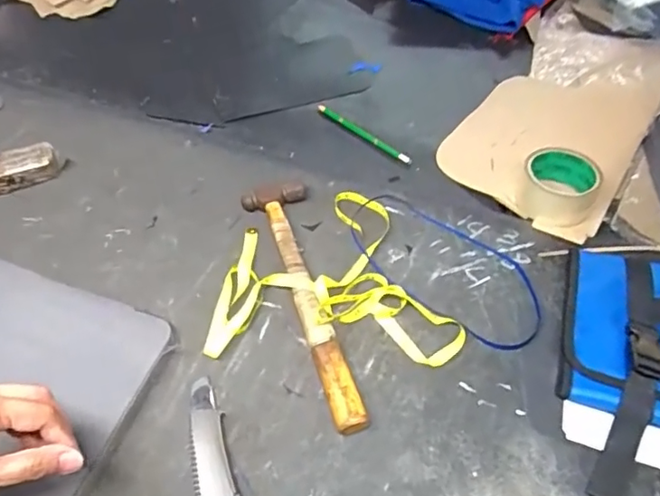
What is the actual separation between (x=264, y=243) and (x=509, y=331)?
11.01 inches

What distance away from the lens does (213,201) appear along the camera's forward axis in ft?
2.185

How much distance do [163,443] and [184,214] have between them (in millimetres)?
267

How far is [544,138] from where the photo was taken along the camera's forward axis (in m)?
0.773

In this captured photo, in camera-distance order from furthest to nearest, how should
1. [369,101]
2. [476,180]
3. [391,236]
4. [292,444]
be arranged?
[369,101]
[476,180]
[391,236]
[292,444]

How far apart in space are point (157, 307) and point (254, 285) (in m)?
0.101

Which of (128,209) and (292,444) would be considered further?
(128,209)

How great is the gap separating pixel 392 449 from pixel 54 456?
275 millimetres

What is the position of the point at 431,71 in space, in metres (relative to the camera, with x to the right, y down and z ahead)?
(0.166, -0.288, 0.911)

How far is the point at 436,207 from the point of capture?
0.680 meters

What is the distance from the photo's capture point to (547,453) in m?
0.503

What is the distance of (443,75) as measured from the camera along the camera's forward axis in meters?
0.904

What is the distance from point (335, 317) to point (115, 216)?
11.76 inches

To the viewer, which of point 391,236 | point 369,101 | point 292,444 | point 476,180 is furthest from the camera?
point 369,101

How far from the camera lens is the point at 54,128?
0.748 meters

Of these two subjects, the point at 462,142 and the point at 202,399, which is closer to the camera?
the point at 202,399

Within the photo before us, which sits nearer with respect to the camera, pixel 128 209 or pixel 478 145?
pixel 128 209

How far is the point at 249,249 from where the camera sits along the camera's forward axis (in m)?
0.631

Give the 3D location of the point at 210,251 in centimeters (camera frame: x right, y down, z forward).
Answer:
(-13.4, 0.4, 62.5)

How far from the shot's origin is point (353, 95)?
83.1 cm

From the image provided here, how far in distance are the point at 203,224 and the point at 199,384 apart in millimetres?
195

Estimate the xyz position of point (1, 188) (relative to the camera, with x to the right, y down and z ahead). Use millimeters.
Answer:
(-396, -71, 674)

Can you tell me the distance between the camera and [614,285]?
581mm
